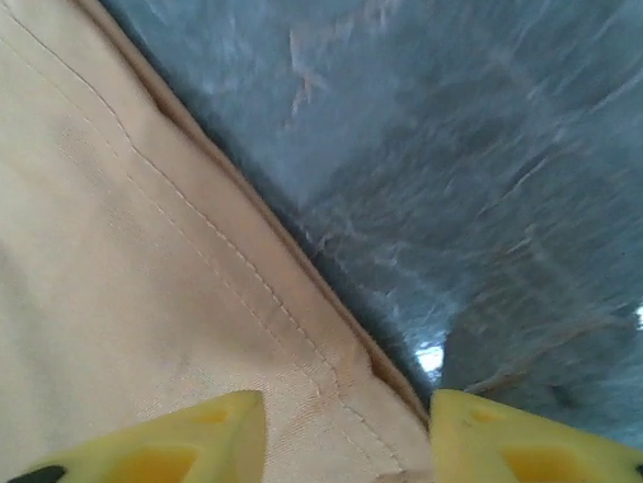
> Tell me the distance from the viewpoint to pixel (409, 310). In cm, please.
9.4 cm.
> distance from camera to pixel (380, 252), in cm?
9.1 cm.
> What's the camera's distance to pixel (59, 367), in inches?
5.2 in.
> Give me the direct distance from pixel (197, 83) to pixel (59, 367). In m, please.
0.087 m.
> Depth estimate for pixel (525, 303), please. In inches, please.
3.4 in.
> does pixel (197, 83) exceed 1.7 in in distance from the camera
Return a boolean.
True
